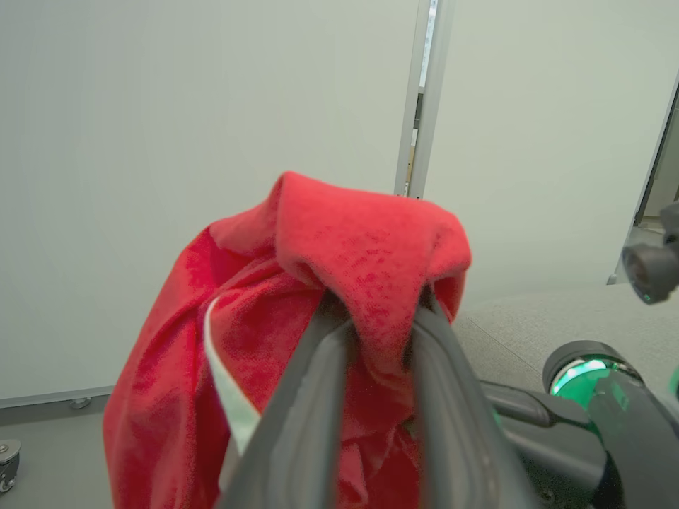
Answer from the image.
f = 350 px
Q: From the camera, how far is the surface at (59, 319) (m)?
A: 0.663 meters.
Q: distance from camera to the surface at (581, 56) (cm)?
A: 85.8 centimeters.
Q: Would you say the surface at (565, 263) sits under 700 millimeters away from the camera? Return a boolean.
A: False
